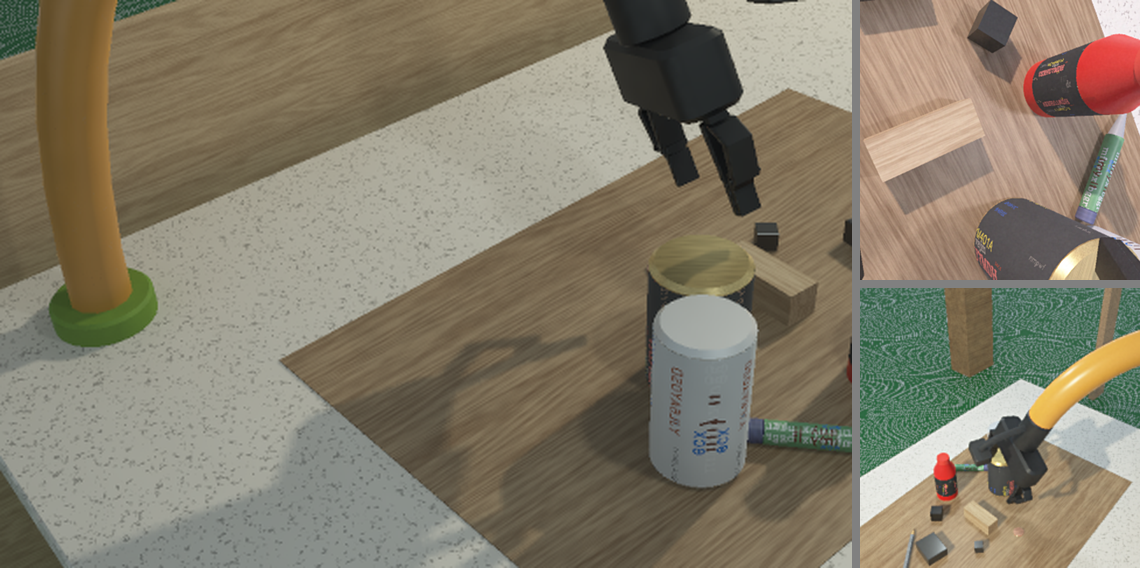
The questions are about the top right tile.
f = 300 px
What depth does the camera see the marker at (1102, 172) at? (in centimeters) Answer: 28.9cm
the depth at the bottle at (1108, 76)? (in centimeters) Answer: 18.6cm
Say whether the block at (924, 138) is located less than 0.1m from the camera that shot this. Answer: No
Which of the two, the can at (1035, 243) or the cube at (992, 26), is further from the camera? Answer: The cube
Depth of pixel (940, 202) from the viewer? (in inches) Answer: 9.5in
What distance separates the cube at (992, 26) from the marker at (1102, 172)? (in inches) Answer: 6.5in
